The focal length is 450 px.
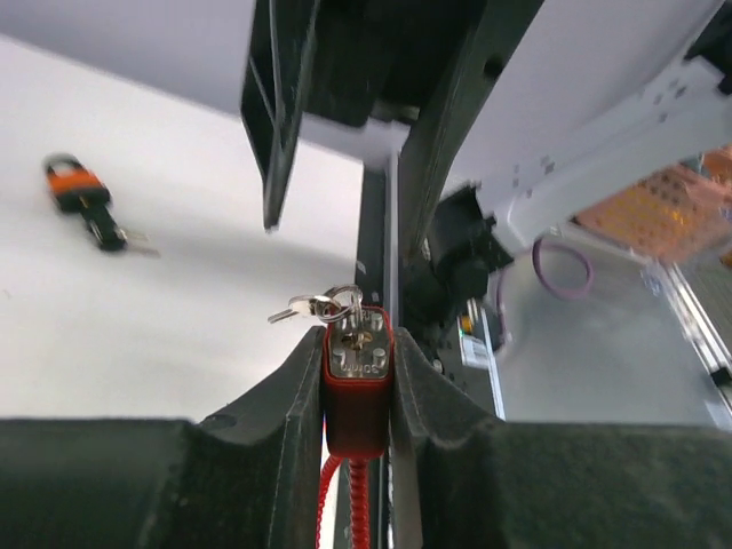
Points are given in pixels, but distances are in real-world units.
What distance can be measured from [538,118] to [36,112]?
0.664 m

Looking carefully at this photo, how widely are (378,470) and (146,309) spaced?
252mm

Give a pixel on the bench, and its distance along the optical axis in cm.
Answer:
(173,332), 39.2 cm

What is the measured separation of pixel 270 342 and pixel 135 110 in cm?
37.6

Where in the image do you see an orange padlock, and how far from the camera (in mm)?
(79,189), 424 mm

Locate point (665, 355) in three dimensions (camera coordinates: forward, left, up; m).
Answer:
(0.638, -0.430, -0.108)

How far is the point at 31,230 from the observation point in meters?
0.405

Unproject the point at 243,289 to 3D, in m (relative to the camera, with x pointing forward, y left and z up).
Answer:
(0.449, 0.127, -0.009)

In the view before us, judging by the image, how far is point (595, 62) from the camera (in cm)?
60.9

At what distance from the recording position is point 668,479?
3.2 cm

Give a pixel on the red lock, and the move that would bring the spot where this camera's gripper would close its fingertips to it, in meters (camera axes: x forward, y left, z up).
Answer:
[357, 371], offset (-0.037, -0.001, -0.004)

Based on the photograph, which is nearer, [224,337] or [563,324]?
[224,337]

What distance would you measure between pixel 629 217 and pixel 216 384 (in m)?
0.723

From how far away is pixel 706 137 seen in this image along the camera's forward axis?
330mm

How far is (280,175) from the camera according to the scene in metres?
0.157

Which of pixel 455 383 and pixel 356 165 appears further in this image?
pixel 356 165

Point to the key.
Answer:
(344, 307)

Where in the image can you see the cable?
(359, 503)

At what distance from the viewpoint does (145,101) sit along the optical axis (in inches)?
23.12

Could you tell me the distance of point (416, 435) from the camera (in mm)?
68

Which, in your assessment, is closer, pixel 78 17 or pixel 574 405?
pixel 574 405

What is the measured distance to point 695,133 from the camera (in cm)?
32.8
